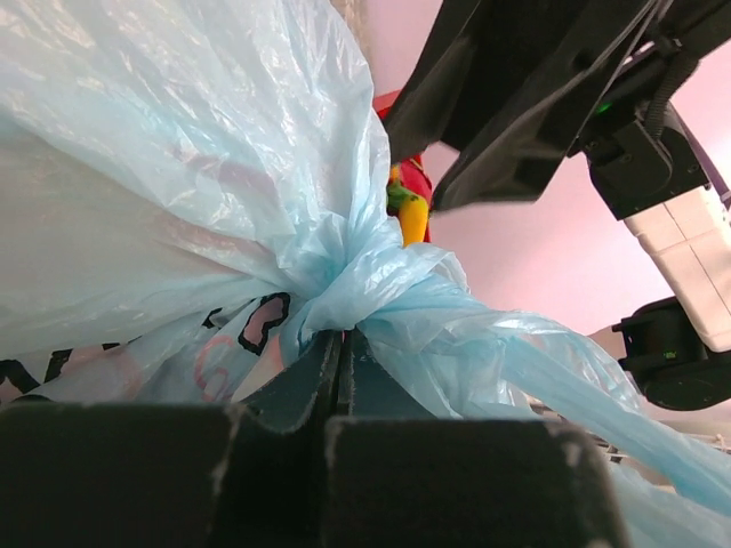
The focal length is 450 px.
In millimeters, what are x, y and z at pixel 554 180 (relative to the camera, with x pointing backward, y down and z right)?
(-731, -158, 313)

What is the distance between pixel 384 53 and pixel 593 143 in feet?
1.826

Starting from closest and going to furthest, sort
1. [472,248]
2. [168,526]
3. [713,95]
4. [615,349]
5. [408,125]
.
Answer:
[168,526] < [408,125] < [615,349] < [713,95] < [472,248]

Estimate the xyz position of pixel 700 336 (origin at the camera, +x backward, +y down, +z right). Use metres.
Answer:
(-0.383, 0.051, 0.292)

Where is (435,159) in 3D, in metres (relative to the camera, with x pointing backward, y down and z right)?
(-0.775, -0.204, 0.125)

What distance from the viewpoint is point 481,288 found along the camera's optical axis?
2.770ft

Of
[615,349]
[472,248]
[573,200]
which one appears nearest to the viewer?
[615,349]

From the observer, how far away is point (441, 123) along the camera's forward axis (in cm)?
22.1

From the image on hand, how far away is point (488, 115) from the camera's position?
21.9 cm

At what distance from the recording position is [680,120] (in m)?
0.281

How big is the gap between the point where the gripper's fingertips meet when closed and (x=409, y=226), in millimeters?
393

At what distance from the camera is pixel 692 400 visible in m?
0.409

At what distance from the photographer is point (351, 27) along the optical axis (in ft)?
1.966

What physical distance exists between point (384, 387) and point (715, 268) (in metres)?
0.355

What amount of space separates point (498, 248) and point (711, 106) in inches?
14.11

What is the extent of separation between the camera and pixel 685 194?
29.5 centimetres

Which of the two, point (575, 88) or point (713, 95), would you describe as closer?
point (575, 88)

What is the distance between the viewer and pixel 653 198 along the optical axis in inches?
11.47

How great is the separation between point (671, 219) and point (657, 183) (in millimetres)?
54

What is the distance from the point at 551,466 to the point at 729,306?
418 mm

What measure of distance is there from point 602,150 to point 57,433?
1.005 feet

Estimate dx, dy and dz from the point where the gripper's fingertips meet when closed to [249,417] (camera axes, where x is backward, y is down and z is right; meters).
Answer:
(0.110, -0.005, -0.004)

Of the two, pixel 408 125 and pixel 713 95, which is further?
pixel 713 95

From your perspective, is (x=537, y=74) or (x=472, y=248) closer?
(x=537, y=74)

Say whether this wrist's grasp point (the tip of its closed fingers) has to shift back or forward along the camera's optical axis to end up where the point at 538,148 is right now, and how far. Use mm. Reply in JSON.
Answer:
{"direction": "forward", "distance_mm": 50}

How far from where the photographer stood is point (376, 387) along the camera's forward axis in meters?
0.090

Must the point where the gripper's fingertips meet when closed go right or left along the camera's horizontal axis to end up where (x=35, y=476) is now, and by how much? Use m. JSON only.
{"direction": "left", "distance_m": 0.017}
